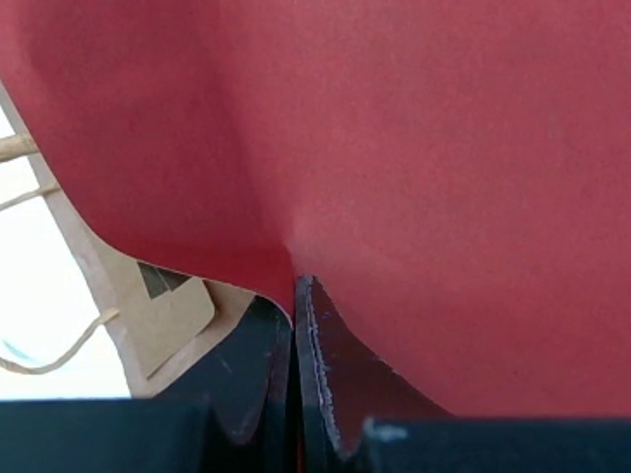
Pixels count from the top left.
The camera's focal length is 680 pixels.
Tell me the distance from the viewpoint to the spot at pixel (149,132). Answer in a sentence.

That's 13.5 cm.

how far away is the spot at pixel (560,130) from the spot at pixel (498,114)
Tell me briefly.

approx 1.6 cm

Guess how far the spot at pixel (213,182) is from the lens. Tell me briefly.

Close to 14.2 cm.

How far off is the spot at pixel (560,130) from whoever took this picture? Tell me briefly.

About 16.6 cm from the camera.

